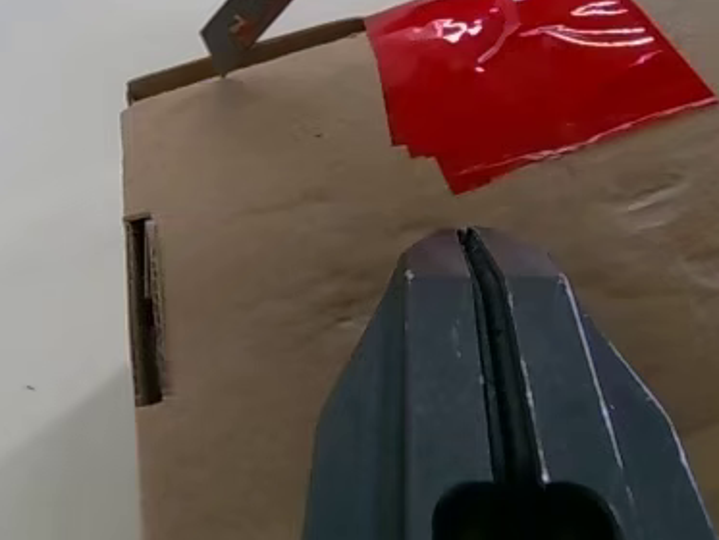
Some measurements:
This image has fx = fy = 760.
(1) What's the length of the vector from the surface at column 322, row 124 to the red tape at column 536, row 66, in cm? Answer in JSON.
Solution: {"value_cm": 3.9}
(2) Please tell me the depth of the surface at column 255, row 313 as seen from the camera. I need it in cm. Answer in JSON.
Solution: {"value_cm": 11.1}
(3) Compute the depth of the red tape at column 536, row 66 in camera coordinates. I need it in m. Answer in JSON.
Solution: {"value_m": 0.128}
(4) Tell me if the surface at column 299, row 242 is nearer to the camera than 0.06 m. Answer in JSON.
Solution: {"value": false}
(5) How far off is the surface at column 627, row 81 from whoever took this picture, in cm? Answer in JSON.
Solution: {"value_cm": 12.0}
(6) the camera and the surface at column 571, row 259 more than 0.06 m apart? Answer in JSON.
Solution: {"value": true}
